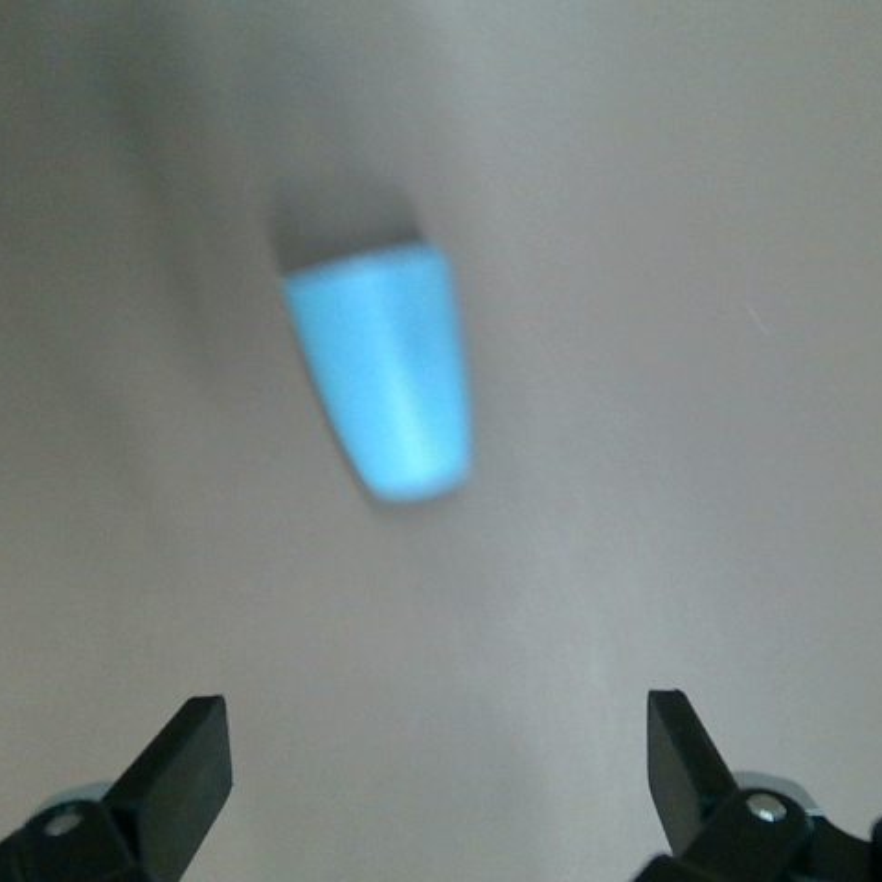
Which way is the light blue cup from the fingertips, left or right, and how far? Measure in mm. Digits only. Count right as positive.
-33
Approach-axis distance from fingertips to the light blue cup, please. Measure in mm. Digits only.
148
